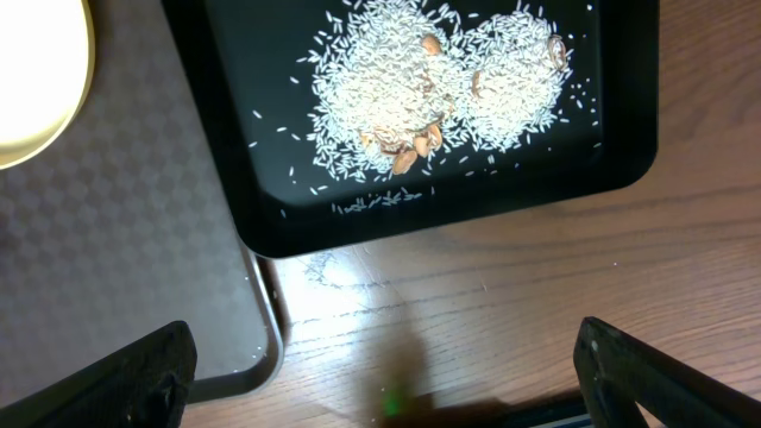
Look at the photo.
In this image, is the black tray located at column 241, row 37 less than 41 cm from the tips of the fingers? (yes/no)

Yes

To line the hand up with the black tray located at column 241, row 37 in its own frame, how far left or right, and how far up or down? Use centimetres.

8.8 cm left, then 7.1 cm up

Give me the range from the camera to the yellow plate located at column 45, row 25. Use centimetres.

23.6 cm

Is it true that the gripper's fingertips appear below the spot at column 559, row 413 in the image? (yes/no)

No

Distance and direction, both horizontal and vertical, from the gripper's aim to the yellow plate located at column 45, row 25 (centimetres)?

20.5 cm left, then 7.8 cm up

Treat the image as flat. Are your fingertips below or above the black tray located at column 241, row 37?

Below

